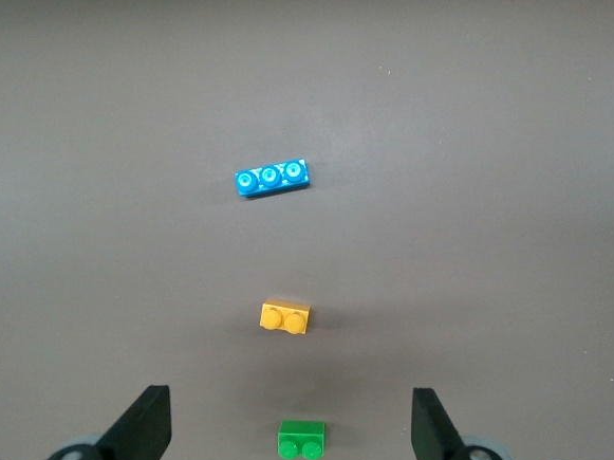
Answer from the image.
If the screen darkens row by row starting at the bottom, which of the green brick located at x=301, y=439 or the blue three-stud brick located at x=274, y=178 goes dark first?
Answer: the green brick
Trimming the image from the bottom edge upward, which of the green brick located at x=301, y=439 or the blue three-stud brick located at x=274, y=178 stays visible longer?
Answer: the blue three-stud brick
